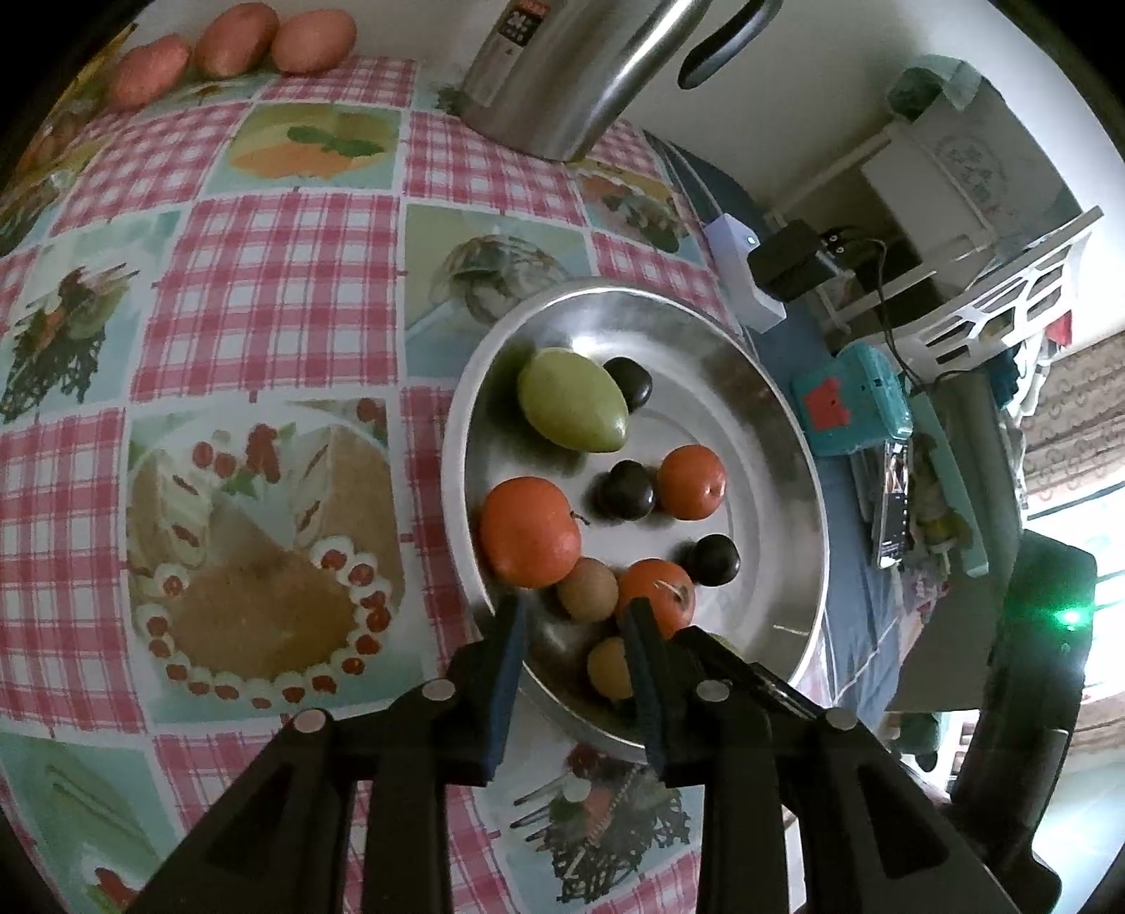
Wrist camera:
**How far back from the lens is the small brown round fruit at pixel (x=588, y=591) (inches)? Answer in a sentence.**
The depth of the small brown round fruit at pixel (x=588, y=591) is 6.5 in.

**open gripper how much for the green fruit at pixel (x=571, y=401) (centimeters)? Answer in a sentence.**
The breadth of the green fruit at pixel (x=571, y=401) is about 5.1 cm.

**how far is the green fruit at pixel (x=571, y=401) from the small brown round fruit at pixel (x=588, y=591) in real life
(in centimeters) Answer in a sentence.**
As the crow flies, the small brown round fruit at pixel (x=588, y=591) to the green fruit at pixel (x=571, y=401) is 7.5 cm.

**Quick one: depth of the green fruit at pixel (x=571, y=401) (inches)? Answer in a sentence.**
The depth of the green fruit at pixel (x=571, y=401) is 6.7 in.

